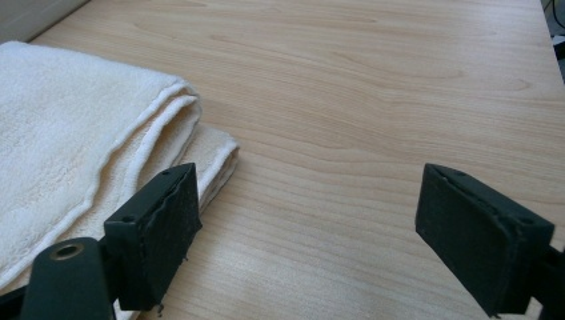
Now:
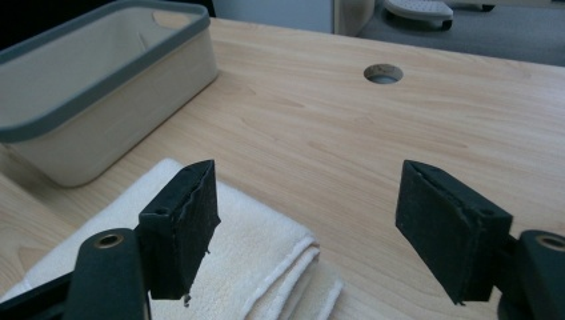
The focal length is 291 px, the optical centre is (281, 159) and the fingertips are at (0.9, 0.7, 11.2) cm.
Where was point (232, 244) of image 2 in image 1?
[89, 106]
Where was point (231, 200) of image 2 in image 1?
[87, 63]
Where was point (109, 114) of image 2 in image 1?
out of view
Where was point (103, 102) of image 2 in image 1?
out of view
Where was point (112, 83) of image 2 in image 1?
out of view
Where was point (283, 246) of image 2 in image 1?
[147, 93]
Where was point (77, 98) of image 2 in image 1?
out of view
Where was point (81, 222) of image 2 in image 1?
out of view
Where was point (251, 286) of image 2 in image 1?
[109, 140]
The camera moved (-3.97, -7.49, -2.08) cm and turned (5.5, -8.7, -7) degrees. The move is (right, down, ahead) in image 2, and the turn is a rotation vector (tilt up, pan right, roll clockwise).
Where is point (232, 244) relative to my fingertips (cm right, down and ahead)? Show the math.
Match in image 1: (89, 106)
Lens distortion: small
Without the rotation = (89, 106) rotated by (-5.5, 8.7, 7) degrees = (155, 119)
Parallax in y = 119 - 244 = -125 px
Pixels from centre = 119 - 159 = -40 px
Depth = (focal length * move down - pixels from centre * move ahead) / parallax = (291 * (-7.49) - (-40) * (-2.08)) / (-125) = (-2179.59 - 83.2) / (-125) = -2262.79 / (-125) = 18.1 cm
Right of the camera = (x - centre x) * depth / focal length = (232 - 281) * 18.1 / 291 = -3.0 cm
Down from the camera = (y - centre y) * depth / focal length = (244 - 159) * 18.1 / 291 = 5.3 cm
From the fingertips = (right, down, depth) - fingertips = (-3.0, 5.3, 18.1) - (0.9, 0.7, 11.2) = (-3.9, 4.6, 6.9) cm
Between the fingers? no
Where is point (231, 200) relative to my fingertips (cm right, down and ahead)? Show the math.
Match in image 1: (87, 63)
Lens distortion: small
Without the rotation = (87, 63) rotated by (-5.5, 8.7, 7) degrees = (159, 81)
Parallax in y = 81 - 200 = -119 px
Pixels from centre = 81 - 159 = -78 px
Depth = (focal length * move down - pixels from centre * move ahead) / parallax = (291 * (-7.49) - (-78) * (-2.08)) / (-119) = (-2179.59 - 162.24) / (-119) = -2341.83 / (-119) = 19.7 cm
Right of the camera = (x - centre x) * depth / focal length = (231 - 281) * 19.7 / 291 = -3.4 cm
Down from the camera = (y - centre y) * depth / focal length = (200 - 159) * 19.7 / 291 = 2.8 cm
From the fingertips = (right, down, depth) - fingertips = (-3.4, 2.8, 19.7) - (0.9, 0.7, 11.2) = (-4.3, 2.1, 8.5) cm
Between the fingers? no
